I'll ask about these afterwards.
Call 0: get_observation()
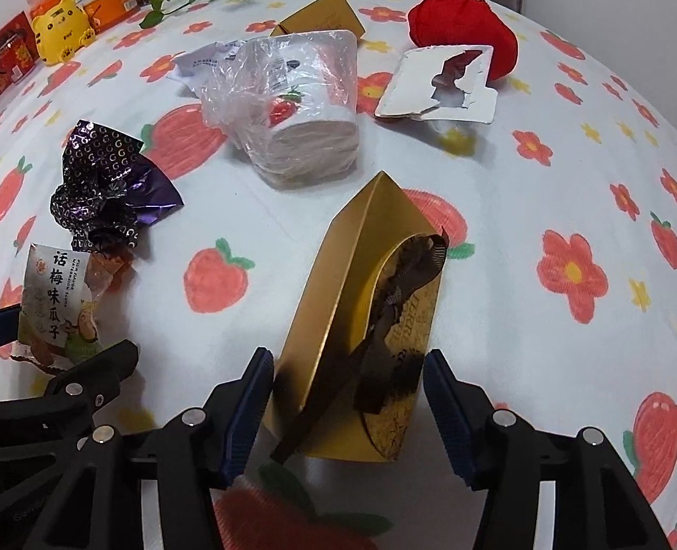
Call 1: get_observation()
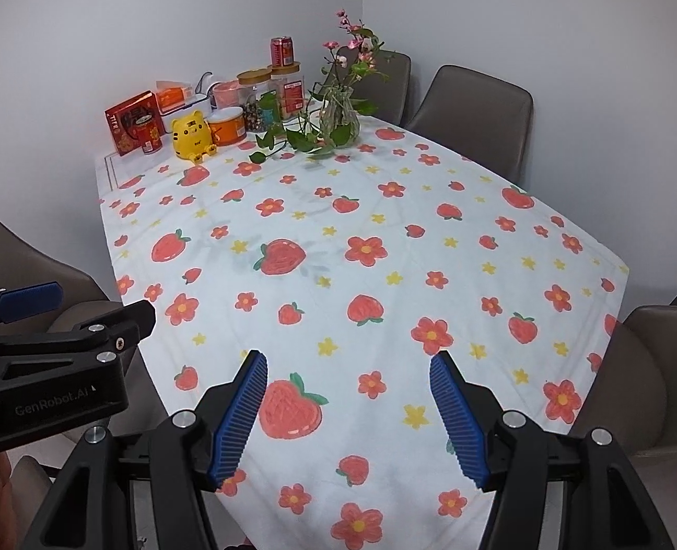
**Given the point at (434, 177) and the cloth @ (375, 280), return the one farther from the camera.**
The point at (434, 177).

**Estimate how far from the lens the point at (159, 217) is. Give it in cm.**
60 cm.

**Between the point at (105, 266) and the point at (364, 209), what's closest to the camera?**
The point at (364, 209).

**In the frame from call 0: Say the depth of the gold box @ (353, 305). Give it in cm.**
10 cm.

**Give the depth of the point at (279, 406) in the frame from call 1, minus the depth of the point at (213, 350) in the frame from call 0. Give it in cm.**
22 cm.

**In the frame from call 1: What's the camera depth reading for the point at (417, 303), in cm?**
45 cm.

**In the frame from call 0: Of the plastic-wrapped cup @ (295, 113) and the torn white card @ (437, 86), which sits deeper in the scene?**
The torn white card.

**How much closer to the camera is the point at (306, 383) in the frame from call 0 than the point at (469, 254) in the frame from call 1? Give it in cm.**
42 cm.

